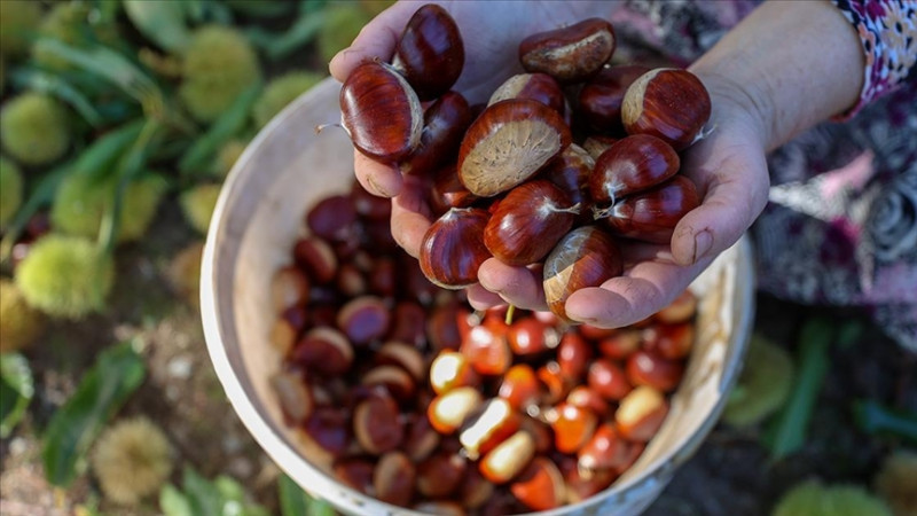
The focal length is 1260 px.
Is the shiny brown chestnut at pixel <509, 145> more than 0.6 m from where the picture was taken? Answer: nope
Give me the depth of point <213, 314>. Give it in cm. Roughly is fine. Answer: 41 cm
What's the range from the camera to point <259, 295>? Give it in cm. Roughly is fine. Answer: 47 cm
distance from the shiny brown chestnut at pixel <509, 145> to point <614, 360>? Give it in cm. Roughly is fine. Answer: 14 cm
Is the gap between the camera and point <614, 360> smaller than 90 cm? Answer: yep
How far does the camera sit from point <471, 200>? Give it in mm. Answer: 378 mm
